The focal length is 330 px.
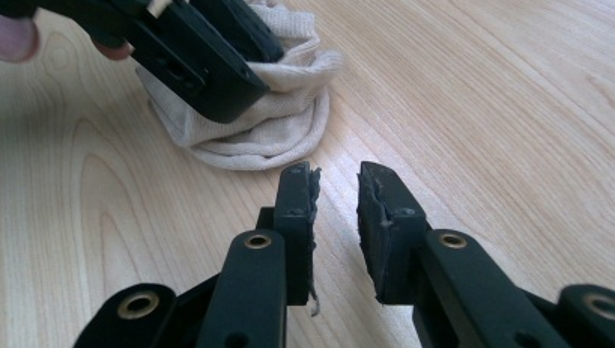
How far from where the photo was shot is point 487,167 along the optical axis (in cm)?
13.7

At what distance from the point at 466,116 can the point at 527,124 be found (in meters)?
0.025

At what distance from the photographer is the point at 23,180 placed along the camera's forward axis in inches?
6.49

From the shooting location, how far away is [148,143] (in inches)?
6.56

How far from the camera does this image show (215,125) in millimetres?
141

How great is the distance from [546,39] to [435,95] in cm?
7.1

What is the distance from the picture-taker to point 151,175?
6.16 inches

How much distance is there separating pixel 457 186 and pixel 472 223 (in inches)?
0.66

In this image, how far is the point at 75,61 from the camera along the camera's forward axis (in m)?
0.209

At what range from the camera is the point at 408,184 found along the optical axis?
5.41 inches

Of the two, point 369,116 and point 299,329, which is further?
point 369,116

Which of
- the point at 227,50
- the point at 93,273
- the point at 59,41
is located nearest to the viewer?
the point at 227,50

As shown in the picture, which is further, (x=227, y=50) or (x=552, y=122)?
(x=552, y=122)

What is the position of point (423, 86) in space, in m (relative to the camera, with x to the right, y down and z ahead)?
(0.058, -0.044, 0.162)

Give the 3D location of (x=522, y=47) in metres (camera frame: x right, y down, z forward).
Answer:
(0.112, -0.066, 0.168)

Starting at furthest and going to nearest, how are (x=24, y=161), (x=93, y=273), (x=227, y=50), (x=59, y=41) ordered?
(x=59, y=41) > (x=24, y=161) > (x=93, y=273) > (x=227, y=50)

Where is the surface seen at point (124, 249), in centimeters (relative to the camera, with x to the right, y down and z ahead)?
(-7.8, 3.2, 13.9)

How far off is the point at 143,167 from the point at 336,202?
9.6cm

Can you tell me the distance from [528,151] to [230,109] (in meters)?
0.124

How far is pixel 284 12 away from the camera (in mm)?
146

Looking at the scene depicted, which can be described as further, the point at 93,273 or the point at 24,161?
the point at 24,161

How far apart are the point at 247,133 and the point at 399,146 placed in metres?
0.070

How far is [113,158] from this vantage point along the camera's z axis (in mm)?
165
